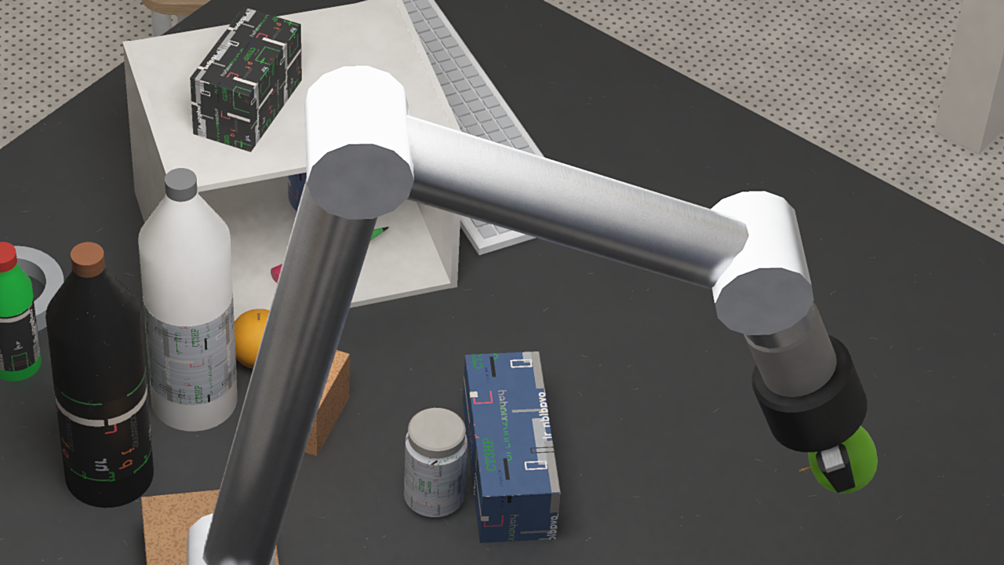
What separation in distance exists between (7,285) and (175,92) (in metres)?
0.27

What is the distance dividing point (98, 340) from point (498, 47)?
2.763 feet

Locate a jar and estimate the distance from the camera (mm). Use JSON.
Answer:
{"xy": [435, 462], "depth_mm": 2464}

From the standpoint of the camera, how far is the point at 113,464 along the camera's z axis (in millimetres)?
2473

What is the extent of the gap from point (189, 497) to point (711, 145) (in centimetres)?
80.2

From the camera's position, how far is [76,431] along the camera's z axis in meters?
2.44

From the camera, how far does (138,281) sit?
8.979 feet

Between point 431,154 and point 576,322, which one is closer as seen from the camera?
point 431,154

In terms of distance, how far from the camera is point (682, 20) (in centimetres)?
436.1

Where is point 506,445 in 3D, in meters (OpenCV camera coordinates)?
(0.004, 0.160, 2.503)

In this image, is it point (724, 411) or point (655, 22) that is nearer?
point (724, 411)

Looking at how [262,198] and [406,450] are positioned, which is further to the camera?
[262,198]

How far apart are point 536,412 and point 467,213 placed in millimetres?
657

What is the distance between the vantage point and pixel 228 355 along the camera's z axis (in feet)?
8.36

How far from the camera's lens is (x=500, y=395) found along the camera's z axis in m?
2.55

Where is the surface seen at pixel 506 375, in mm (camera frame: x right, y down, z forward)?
(4, 93, 2567)

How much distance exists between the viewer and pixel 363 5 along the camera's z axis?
2737 mm

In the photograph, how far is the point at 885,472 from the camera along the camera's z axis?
8.518ft
